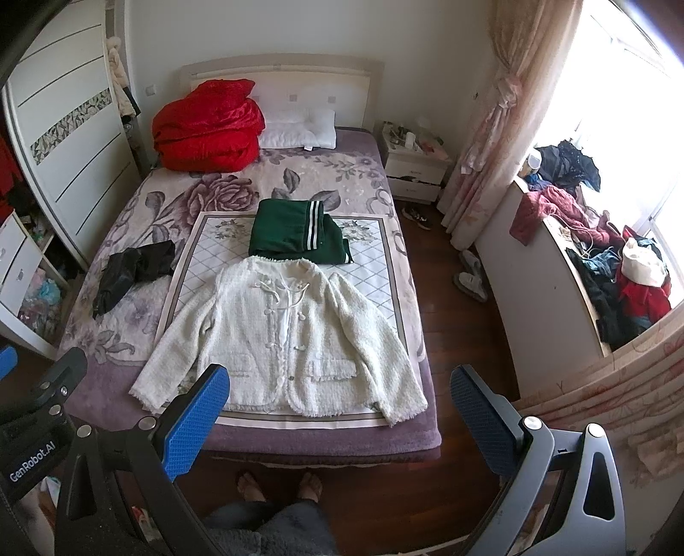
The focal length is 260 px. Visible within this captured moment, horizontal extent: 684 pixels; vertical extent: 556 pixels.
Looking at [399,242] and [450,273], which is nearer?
[399,242]

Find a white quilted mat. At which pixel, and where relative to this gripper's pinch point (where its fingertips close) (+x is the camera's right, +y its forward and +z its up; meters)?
(205, 257), offset (-0.504, 0.777, 0.169)

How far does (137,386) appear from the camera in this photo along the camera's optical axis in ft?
1.884

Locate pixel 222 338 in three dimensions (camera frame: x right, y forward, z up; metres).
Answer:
(-0.349, 0.735, -0.138)

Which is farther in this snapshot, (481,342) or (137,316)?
(481,342)

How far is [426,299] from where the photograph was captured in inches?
56.53

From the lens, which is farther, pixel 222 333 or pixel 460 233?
pixel 460 233

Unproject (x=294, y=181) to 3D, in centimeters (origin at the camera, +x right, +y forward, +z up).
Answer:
(-21.6, 120.2, 54.0)

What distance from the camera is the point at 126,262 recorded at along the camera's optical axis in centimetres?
76.5

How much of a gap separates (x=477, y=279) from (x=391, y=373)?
3.592ft

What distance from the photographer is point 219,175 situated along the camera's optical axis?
1.215 metres

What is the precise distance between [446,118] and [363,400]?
1.996 metres

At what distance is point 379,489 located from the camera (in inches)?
34.15

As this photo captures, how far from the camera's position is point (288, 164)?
128.8 cm

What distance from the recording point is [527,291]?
1134 mm

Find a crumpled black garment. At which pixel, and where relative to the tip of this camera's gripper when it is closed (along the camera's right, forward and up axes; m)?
[133, 274], offset (-0.768, 0.636, 0.104)

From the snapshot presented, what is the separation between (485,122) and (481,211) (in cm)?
56.2

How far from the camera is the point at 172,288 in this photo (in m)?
0.814

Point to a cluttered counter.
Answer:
(599, 265)

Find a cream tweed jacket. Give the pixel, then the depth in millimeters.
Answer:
[287,338], 749 millimeters

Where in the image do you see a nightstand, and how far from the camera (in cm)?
[413,169], 162.8 cm

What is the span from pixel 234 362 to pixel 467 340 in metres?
1.178
